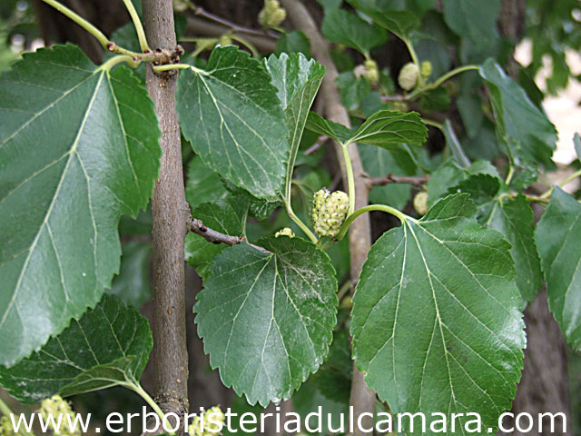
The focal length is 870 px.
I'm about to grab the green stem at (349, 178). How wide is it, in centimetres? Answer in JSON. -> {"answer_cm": 0.3}
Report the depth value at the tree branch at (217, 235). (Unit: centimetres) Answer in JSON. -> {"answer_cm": 30.9}
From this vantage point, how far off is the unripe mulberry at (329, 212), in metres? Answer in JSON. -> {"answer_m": 0.317}
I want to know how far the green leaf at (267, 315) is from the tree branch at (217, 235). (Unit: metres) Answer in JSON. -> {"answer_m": 0.034}
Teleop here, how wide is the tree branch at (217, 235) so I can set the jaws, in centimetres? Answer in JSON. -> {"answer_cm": 0.4}
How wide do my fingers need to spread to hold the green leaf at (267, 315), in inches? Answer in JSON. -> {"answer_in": 2.3}
